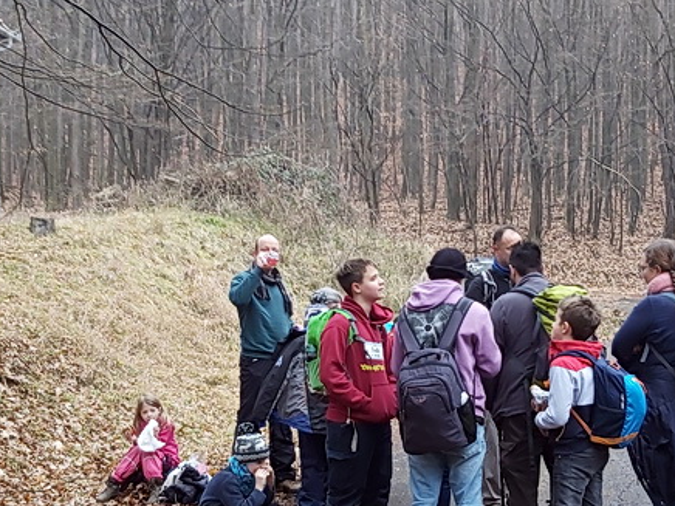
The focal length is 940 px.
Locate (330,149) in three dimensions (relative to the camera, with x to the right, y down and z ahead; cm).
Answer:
(-23, -340, 3144)

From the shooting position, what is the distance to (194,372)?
11913mm

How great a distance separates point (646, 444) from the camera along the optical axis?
497cm

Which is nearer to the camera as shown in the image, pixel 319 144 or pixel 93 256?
pixel 93 256

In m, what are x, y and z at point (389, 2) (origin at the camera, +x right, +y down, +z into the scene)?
(1.64, -7.94, 30.57)

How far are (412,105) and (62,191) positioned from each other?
11.7 metres

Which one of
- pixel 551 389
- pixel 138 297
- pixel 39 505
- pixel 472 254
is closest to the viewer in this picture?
pixel 551 389

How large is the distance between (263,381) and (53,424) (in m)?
2.99

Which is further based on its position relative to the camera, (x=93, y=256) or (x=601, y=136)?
(x=601, y=136)

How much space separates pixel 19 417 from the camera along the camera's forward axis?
8751 mm

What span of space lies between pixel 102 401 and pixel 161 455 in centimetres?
315

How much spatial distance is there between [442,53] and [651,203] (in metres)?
8.33

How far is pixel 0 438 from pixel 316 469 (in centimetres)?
332

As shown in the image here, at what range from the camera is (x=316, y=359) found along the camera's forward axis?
18.1ft

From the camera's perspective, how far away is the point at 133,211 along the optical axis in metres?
19.3

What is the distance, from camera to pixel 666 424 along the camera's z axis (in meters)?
4.93

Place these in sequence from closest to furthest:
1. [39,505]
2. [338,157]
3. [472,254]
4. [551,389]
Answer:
[551,389], [39,505], [472,254], [338,157]

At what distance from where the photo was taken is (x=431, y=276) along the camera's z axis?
523cm

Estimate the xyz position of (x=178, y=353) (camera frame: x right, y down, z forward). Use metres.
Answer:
(-2.11, 1.34, 12.48)

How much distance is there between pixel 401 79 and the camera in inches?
1232

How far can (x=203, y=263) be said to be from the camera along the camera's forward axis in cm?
1659

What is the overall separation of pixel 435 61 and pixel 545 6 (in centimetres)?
380

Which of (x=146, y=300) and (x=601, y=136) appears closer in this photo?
(x=146, y=300)
